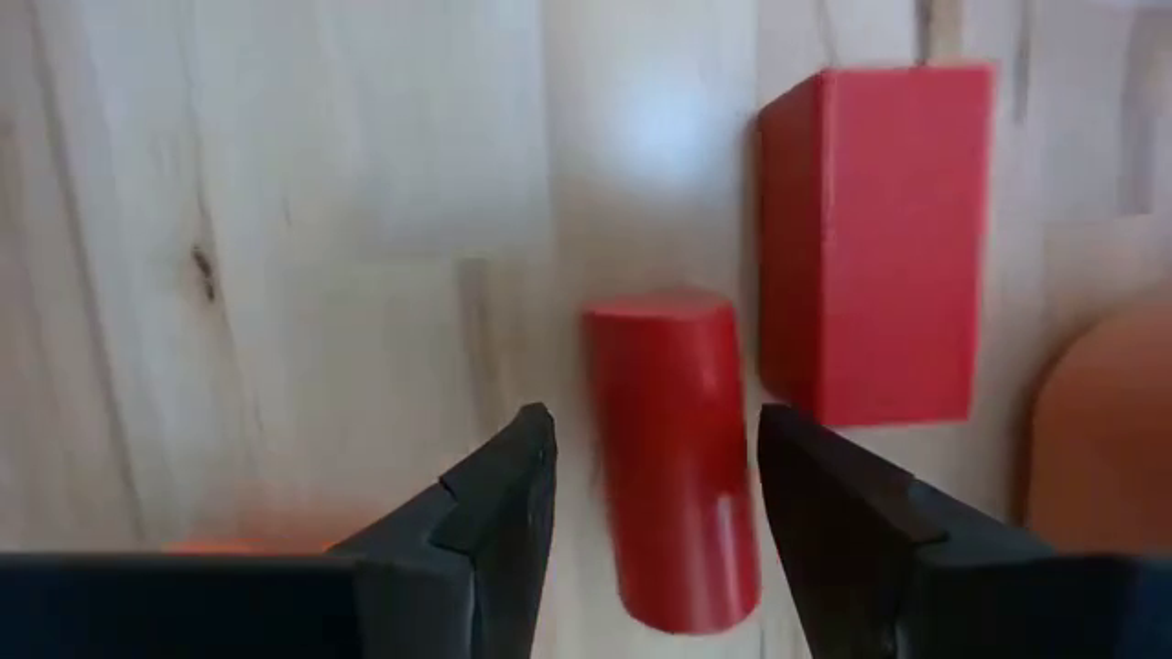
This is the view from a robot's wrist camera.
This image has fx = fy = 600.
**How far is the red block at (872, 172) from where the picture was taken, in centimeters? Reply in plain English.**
The red block at (872, 172) has a depth from the camera of 10.0 cm.

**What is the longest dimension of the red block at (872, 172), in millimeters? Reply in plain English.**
Along its longest axis, the red block at (872, 172) measures 61 mm.

